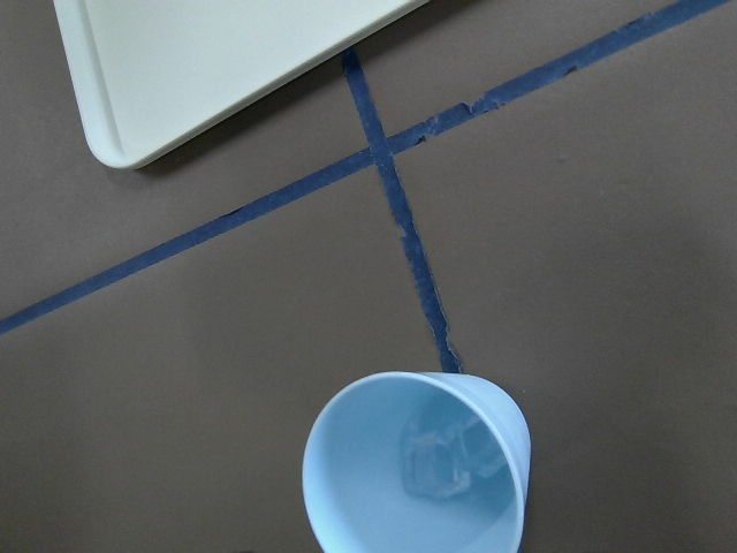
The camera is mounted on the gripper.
**Question:** Which sits further from the lens, the spot at pixel x=654, y=446 or the spot at pixel x=121, y=307? Format: JSON
**Answer:** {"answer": "spot at pixel x=121, y=307"}

**Question:** how far the spot at pixel x=236, y=156 from the spot at pixel x=425, y=455
[cm] Format: JSON
**Answer:** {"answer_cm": 19.5}

**Question:** I'd like the distance from the camera to the spot at pixel x=425, y=455. [cm] Format: JSON
**Answer:** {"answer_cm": 23.7}

**Question:** Depth of the spot at pixel x=643, y=365 from the viewer in cm? Format: JSON
**Answer:** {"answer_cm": 22.7}

**Question:** Is the spot at pixel x=400, y=516 located more distant from the camera compared to the spot at pixel x=236, y=156? Format: JSON
**Answer:** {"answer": false}

